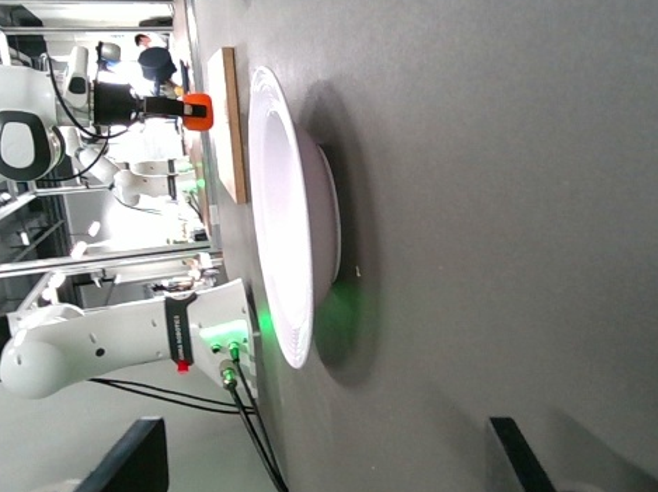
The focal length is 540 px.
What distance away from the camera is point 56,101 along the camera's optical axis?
2.399ft

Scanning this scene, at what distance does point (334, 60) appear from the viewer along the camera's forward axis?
328 millimetres

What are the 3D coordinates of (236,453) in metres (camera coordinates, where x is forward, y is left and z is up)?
(0.913, 0.154, -0.347)

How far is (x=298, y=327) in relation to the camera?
1.280 ft

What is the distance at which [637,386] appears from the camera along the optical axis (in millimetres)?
129

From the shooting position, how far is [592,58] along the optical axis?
0.131 m

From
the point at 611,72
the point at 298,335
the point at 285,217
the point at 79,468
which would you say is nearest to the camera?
the point at 611,72

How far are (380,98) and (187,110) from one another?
27.35 inches

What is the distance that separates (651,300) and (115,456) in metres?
0.130

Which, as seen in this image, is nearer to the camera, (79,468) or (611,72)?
(611,72)

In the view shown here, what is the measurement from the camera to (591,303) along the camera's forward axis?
0.465ft

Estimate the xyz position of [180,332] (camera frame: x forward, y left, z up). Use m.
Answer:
(0.946, 0.256, -0.150)

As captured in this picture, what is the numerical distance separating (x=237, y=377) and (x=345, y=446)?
56.1 cm

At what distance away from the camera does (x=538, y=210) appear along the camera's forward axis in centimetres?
15.9

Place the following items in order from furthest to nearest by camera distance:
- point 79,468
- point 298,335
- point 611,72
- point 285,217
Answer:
1. point 79,468
2. point 285,217
3. point 298,335
4. point 611,72

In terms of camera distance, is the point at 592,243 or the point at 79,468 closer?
the point at 592,243

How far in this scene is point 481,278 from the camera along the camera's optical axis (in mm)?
195

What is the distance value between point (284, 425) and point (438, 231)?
573 millimetres

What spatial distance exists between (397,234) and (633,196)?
0.485 feet

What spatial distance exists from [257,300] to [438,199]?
703 millimetres

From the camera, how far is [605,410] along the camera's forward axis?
5.56 inches

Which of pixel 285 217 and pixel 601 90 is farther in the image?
pixel 285 217

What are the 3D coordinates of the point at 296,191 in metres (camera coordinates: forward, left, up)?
(0.432, 0.025, 0.043)
